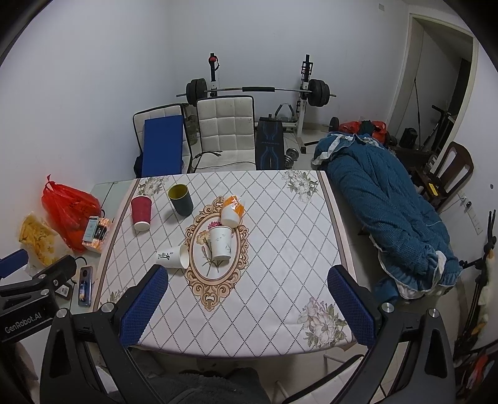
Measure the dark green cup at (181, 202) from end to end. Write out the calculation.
True size ≈ 11.6 cm
Endpoints: (175, 184), (186, 216)
Size in pixels = √((186 - 175)² + (216 - 184)²) = 34 px
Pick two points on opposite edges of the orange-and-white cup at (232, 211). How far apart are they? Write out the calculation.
True size ≈ 6.7 cm
Endpoints: (222, 208), (242, 214)
Size in pixels = √((242 - 222)² + (214 - 208)²) = 21 px
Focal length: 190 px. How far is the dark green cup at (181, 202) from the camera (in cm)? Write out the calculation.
Depth = focal length · true size / size in pixels = 190 · 11.6 / 34 = 64.8 cm
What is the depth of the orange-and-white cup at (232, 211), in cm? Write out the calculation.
Depth = focal length · true size / size in pixels = 190 · 6.7 / 21 = 60.6 cm
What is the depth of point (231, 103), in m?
1.138
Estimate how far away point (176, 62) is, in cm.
154.5
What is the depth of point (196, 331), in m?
0.436
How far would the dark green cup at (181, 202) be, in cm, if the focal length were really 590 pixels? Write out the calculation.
Depth = focal length · true size / size in pixels = 590 · 11.6 / 34 = 201.3 cm
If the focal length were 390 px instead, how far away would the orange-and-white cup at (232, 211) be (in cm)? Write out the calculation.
Depth = focal length · true size / size in pixels = 390 · 6.7 / 21 = 124.4 cm
